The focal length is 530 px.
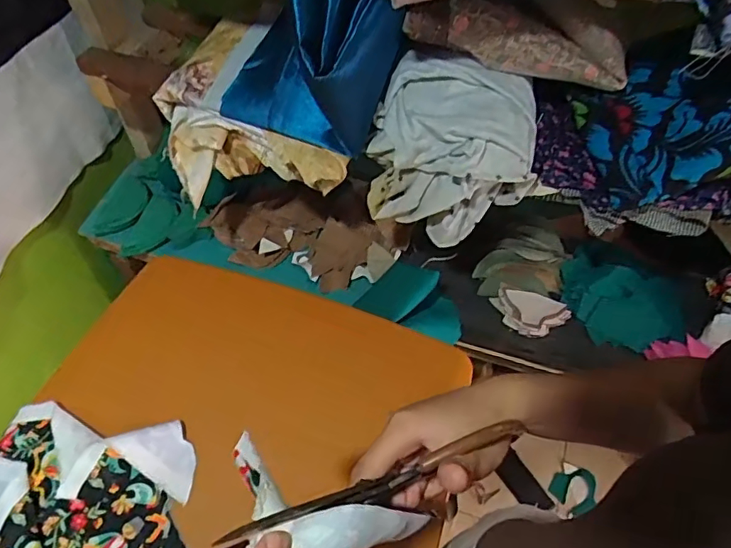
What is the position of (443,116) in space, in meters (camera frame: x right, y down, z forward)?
(0.084, -0.171, 0.572)

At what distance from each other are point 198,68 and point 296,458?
47.5 cm

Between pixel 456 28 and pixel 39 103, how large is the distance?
646 mm

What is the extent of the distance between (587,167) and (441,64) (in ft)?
0.659

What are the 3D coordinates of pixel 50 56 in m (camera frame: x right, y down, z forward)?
(-0.479, -0.331, 0.801)

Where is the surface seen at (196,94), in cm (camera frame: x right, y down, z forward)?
(-20.2, -21.4, 62.9)

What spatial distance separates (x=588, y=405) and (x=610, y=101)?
0.377m

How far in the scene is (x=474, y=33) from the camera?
565 mm

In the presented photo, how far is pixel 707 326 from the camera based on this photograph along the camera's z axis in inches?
29.36

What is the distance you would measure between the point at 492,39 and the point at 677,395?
39.7 centimetres

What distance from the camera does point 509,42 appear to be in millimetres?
564

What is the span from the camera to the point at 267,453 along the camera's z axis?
580 millimetres

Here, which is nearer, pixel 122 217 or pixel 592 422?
pixel 592 422

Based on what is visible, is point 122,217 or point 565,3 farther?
point 122,217

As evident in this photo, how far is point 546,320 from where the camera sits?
0.771 metres

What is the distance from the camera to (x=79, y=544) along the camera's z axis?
20.65 inches

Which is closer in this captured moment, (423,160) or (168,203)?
(423,160)

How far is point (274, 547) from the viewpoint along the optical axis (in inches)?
9.74

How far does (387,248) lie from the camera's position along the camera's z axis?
2.790 feet

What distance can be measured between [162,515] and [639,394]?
1.528 feet

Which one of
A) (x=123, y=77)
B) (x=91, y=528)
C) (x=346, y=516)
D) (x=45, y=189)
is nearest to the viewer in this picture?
(x=346, y=516)

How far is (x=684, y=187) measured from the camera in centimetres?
54.0

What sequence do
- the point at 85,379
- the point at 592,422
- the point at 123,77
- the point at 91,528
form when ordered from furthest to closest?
the point at 123,77 → the point at 85,379 → the point at 91,528 → the point at 592,422
